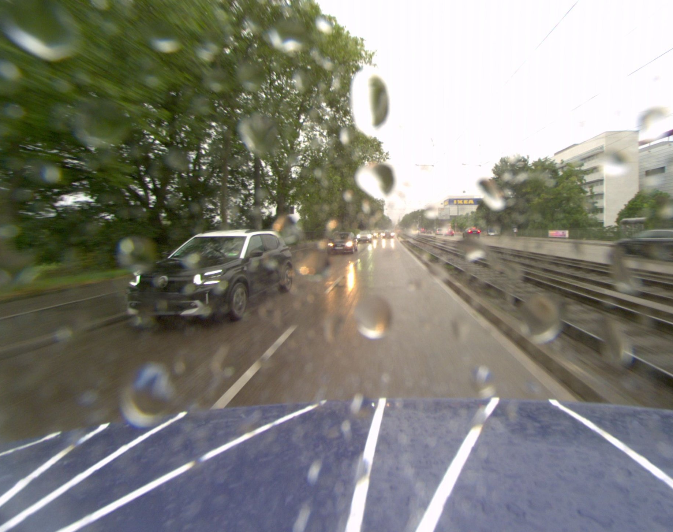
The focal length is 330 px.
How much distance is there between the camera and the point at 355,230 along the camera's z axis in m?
76.5

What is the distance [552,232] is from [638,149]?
54025 mm

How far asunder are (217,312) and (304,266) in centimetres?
1014

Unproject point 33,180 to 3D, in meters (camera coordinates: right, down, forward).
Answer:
(-18.17, -5.34, 22.78)

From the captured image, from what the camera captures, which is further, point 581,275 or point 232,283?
point 581,275

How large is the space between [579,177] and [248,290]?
60.8m

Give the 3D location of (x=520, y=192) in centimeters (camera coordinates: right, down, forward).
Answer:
(3459, -1351, 5689)

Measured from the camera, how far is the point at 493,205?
2391 inches

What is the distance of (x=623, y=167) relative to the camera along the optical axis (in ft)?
221

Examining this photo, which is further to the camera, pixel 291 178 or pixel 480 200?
pixel 480 200

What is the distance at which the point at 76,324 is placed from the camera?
268 inches

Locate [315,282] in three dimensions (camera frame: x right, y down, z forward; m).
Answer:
(-0.60, 0.49, 11.14)

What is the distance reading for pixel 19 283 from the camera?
890cm

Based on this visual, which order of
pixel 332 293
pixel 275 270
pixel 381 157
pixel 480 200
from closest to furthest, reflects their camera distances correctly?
1. pixel 275 270
2. pixel 332 293
3. pixel 381 157
4. pixel 480 200

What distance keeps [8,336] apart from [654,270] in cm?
1798

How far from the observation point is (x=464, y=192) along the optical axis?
182 ft

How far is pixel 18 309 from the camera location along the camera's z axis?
26.2 feet

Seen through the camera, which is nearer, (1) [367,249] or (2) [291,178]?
(1) [367,249]

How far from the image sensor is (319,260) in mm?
18688

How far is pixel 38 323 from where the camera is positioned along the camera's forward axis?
6.87 m

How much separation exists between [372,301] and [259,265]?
2.62 meters

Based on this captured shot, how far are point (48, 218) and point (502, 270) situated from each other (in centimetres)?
2308

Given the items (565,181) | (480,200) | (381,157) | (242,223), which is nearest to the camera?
(242,223)
